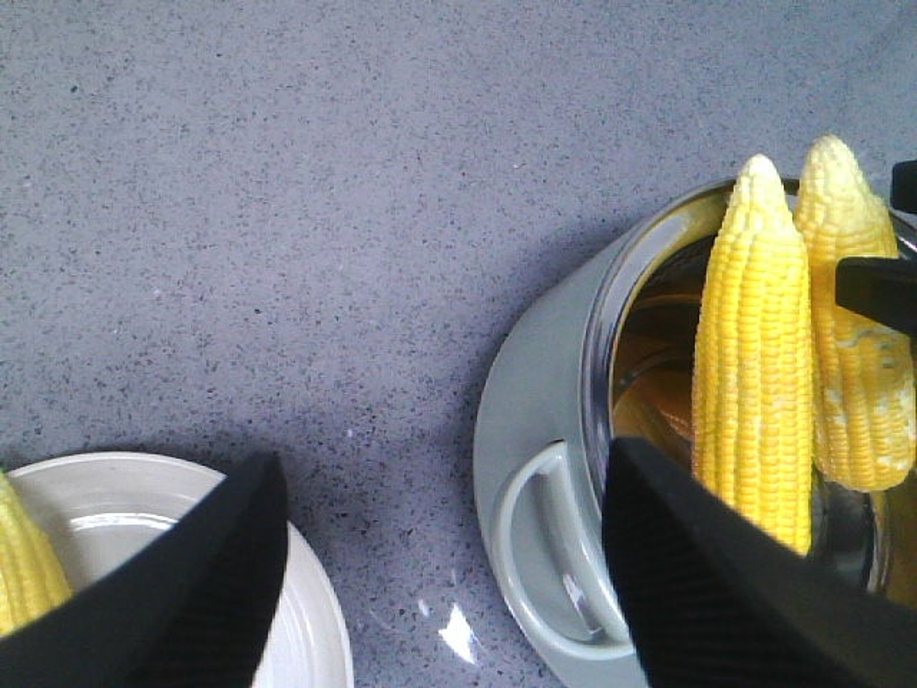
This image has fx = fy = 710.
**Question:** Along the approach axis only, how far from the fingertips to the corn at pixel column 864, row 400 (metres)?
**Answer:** 0.180

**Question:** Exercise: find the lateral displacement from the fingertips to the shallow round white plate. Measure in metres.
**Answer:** left 0.141

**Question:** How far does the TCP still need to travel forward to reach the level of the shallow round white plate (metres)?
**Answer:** 0.151

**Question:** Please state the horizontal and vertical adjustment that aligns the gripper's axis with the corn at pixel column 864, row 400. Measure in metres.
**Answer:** right 0.193 / down 0.082

